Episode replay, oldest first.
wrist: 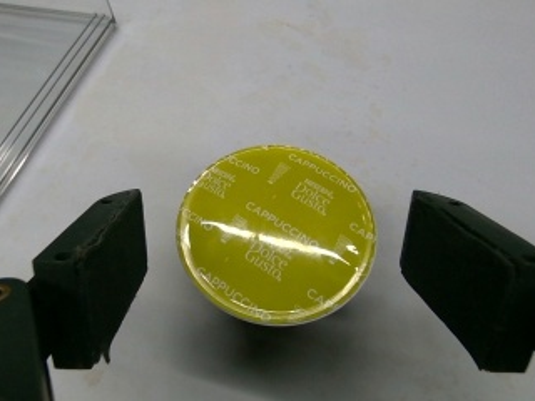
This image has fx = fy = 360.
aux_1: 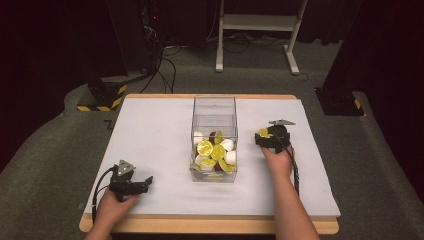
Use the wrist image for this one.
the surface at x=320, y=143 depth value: 6.3 in
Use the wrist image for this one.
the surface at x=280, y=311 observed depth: 3.5 in
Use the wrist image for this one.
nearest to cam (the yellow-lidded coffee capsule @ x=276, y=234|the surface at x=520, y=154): The yellow-lidded coffee capsule @ x=276, y=234
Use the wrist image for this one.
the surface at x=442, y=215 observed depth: 3.3 in
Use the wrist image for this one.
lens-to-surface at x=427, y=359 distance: 4.7 in
